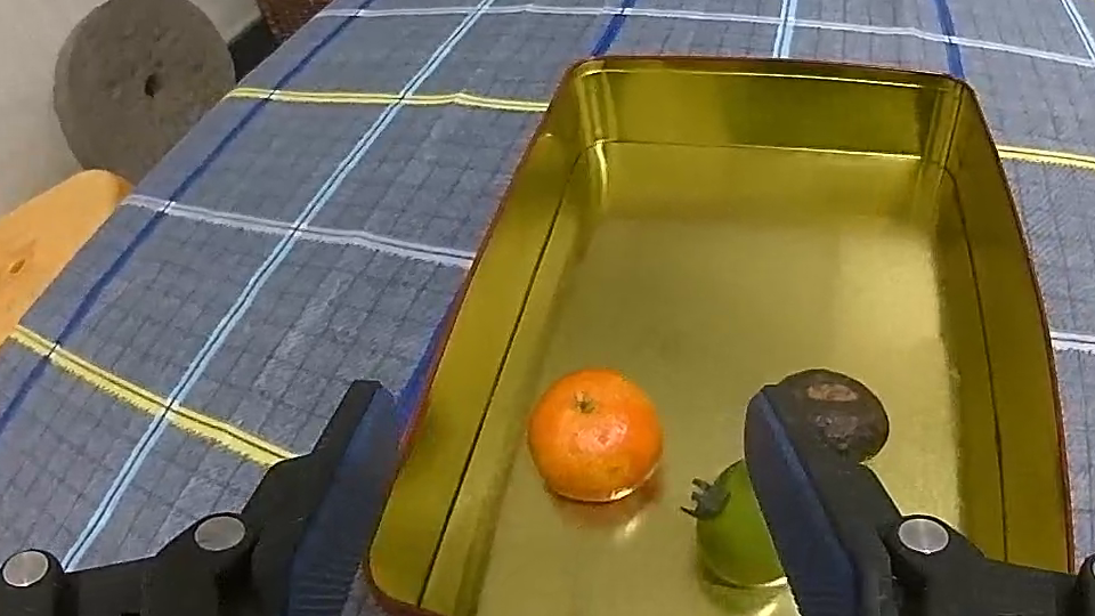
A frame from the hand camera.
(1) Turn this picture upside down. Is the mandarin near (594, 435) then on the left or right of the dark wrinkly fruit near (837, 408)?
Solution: right
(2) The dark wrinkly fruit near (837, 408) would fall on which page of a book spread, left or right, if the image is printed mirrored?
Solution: left
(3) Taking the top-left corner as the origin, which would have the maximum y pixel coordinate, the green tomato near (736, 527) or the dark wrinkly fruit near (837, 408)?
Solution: the green tomato
